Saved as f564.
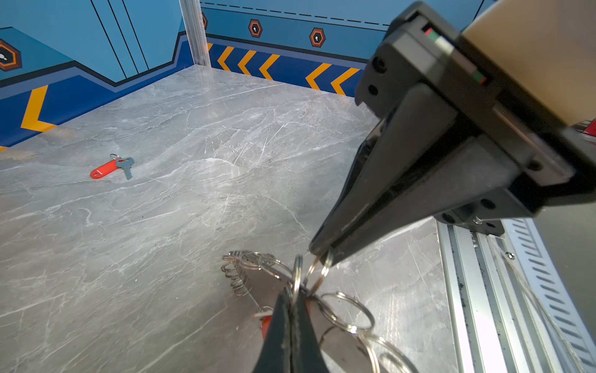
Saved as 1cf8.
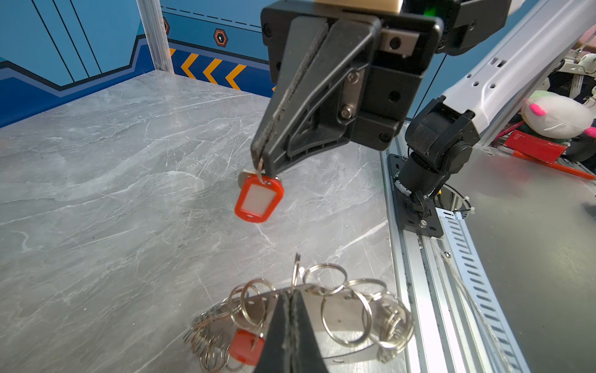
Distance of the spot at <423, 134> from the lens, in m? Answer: 0.310 metres
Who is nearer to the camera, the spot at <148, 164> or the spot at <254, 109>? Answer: the spot at <148, 164>
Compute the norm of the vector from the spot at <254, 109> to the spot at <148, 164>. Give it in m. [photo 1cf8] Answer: 0.289 metres
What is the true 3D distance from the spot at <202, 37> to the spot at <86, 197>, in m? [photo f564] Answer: 0.621 metres
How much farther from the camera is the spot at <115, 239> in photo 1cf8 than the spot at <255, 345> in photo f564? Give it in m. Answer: 0.069 metres
